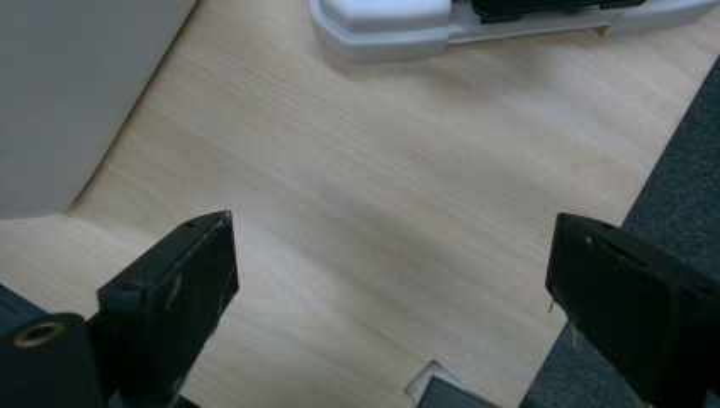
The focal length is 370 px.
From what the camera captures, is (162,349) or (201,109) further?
(201,109)

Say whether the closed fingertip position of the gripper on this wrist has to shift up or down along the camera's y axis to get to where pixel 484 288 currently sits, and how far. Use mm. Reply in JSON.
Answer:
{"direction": "down", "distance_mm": 30}

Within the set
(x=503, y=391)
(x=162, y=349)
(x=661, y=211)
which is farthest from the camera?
(x=661, y=211)

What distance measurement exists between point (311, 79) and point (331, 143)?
0.031 meters

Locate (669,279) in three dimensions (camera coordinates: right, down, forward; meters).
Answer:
(0.052, 0.013, 0.061)

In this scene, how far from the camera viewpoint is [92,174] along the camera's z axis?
165 mm

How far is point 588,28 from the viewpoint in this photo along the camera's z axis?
152mm

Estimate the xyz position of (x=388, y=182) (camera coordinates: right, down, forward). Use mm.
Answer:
(13, -9, 165)

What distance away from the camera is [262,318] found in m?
0.166

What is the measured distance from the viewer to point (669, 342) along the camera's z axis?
6.0cm

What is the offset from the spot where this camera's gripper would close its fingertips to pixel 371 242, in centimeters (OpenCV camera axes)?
(-0.4, 1.1, 5.2)

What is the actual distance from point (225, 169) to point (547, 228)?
0.480 feet

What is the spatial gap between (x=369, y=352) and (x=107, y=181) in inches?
5.68

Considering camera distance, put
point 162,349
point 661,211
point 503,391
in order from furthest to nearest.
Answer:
point 661,211
point 503,391
point 162,349

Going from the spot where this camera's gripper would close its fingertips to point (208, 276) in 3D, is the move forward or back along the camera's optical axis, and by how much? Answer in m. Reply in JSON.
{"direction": "back", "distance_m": 0.032}

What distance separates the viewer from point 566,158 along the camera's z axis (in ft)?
0.528

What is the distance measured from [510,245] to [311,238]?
0.287 ft

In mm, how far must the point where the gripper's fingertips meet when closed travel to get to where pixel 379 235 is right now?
52

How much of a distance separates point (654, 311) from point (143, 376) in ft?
0.288

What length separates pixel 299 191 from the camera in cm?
16.7

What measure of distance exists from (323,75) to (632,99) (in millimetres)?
136

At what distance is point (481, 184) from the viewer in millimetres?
162

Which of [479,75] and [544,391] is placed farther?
[544,391]

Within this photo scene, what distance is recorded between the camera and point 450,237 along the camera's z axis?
0.163 metres

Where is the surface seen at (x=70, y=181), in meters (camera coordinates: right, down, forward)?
(-0.122, -0.010, 0.154)

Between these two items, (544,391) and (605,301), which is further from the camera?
(544,391)

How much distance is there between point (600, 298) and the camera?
3.01 inches
